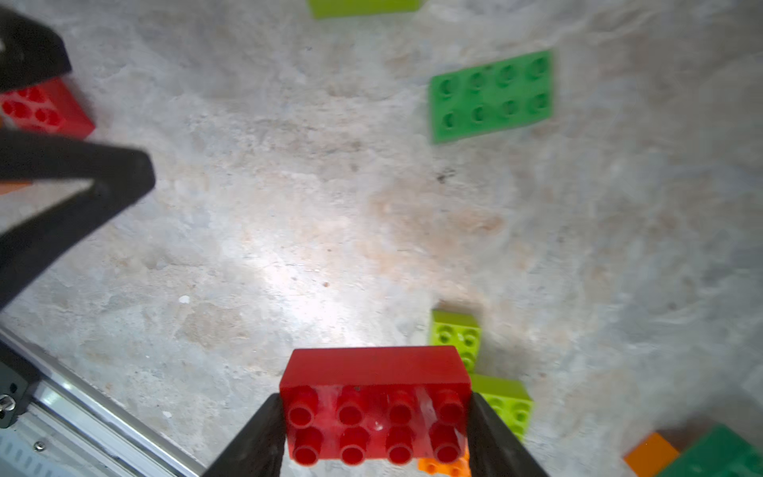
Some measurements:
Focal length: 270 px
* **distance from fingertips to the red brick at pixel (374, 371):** 1.5 centimetres
